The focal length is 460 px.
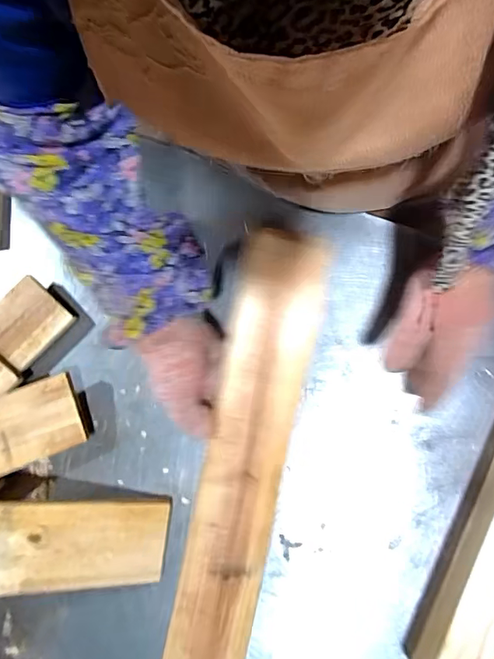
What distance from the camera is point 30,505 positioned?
1.664 feet

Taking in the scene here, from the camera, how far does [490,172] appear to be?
0.788 feet

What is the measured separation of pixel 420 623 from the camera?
0.487 m

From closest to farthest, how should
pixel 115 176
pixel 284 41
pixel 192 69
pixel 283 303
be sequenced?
1. pixel 284 41
2. pixel 192 69
3. pixel 115 176
4. pixel 283 303

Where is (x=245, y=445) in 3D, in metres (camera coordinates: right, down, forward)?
(0.002, 0.108, 0.459)

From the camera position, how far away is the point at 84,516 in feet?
1.677

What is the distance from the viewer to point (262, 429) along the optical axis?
0.460 m

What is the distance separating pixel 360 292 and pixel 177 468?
0.961 ft

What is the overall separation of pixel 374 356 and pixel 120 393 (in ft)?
0.993

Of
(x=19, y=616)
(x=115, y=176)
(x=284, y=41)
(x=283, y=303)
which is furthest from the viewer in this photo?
(x=19, y=616)

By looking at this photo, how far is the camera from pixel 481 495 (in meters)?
0.471

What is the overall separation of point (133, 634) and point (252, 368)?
0.313 m

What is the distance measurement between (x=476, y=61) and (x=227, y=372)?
13.06 inches

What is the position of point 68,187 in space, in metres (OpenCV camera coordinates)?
(-0.140, -0.116, 0.375)

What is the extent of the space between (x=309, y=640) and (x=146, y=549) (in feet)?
0.632

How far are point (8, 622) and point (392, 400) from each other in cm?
47.2

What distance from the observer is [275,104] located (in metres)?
0.189

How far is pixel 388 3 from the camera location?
0.173m

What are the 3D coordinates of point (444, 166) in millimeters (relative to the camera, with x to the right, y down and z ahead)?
(219, -181, 464)

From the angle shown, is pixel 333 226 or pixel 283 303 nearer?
pixel 283 303

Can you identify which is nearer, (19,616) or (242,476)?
(242,476)

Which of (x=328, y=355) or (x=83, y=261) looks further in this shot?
(x=328, y=355)

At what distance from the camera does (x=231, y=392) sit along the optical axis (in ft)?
1.488
